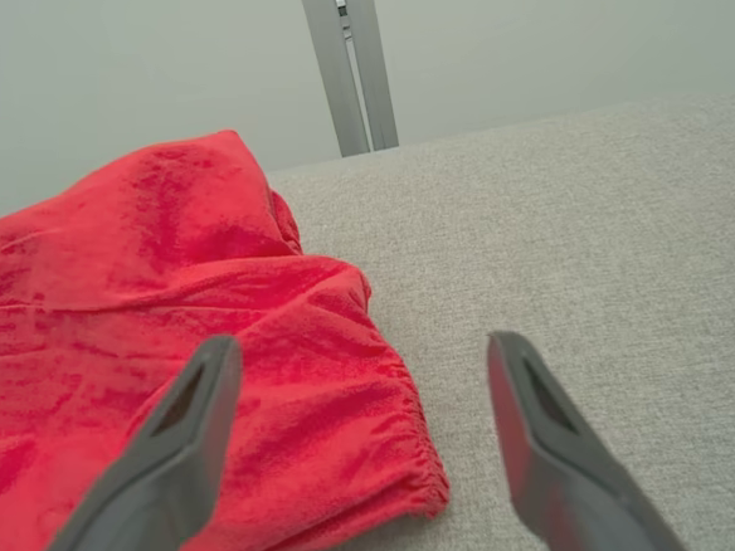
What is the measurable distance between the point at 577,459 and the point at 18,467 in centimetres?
22.5

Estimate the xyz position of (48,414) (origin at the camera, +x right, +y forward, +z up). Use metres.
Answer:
(-0.128, 0.241, -0.056)

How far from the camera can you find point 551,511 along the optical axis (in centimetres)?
8.0

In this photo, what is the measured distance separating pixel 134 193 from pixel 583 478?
203 millimetres

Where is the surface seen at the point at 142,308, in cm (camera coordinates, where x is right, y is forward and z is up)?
(-7.9, 21.7, -1.2)

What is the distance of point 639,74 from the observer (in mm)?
741

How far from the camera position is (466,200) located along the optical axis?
0.36 m

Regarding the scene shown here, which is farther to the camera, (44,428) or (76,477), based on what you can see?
(44,428)

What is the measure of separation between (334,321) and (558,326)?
3.88 inches

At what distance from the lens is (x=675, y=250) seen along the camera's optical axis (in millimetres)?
284

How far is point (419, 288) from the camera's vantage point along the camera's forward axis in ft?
0.97

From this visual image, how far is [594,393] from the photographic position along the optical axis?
0.743ft

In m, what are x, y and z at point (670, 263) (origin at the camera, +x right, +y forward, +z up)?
(0.132, 0.277, 0.005)

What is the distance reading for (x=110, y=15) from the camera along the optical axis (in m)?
0.71

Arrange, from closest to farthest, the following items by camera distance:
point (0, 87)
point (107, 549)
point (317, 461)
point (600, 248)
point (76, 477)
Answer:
point (107, 549) < point (317, 461) < point (76, 477) < point (600, 248) < point (0, 87)

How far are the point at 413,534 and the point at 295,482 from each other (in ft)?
0.14

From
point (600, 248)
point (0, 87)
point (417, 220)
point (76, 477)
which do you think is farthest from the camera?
point (0, 87)

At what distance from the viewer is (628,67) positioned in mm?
737

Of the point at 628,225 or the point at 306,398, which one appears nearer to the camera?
the point at 306,398

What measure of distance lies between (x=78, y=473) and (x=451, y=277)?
18.1cm

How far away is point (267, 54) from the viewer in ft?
2.40

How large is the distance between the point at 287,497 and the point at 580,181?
0.26 meters

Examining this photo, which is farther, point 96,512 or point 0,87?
point 0,87
